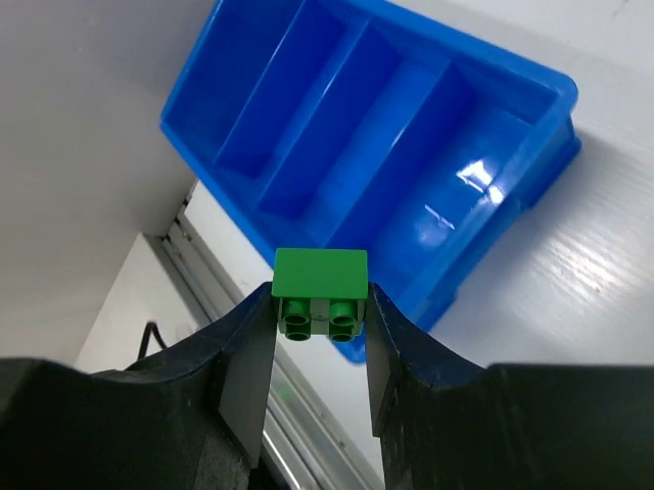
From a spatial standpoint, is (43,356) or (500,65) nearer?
(500,65)

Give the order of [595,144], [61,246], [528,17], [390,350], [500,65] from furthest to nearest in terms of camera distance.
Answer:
[61,246] → [528,17] → [595,144] → [500,65] → [390,350]

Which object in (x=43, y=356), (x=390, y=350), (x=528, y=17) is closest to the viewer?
(x=390, y=350)

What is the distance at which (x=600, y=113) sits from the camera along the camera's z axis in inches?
10.20

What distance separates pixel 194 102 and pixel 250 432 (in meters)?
0.398

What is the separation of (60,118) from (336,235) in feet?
1.125

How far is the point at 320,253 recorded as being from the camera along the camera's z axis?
0.476ft

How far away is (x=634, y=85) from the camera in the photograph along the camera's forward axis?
0.821 feet

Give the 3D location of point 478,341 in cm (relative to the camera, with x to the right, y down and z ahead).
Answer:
(10.2, 7.1, 28.6)

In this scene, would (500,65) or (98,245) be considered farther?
(98,245)

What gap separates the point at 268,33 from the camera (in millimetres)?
425

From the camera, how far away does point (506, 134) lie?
0.944ft

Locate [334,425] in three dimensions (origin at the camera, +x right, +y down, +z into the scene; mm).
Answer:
(-1, 160, 349)

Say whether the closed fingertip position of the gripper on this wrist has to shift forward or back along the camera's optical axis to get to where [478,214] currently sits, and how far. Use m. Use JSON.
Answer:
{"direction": "forward", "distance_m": 0.067}

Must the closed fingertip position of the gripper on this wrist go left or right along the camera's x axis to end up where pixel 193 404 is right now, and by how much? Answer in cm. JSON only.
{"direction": "left", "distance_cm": 1.6}

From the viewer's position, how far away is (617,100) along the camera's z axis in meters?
0.254

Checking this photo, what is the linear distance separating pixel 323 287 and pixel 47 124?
1.430ft

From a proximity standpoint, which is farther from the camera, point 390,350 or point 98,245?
point 98,245

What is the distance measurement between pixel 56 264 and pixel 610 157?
610 mm

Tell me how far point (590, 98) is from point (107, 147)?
1.592 ft

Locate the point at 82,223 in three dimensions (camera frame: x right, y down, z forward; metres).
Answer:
(-0.324, -0.024, 0.507)

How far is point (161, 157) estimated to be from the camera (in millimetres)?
517

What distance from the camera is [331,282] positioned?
13.7 centimetres

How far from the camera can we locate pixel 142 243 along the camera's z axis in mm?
559

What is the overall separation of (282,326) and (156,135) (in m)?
0.440

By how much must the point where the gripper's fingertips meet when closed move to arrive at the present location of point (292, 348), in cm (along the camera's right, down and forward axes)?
(-3.6, 8.4, 23.6)

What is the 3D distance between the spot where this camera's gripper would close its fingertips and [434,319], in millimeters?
172
